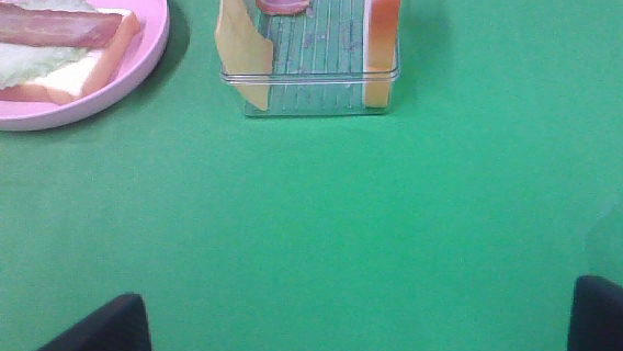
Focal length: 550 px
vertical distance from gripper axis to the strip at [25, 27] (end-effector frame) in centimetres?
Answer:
up by 2.9
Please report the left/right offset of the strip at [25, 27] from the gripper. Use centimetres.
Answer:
left by 25.1
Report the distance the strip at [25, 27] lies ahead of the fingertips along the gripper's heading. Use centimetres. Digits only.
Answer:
35.8
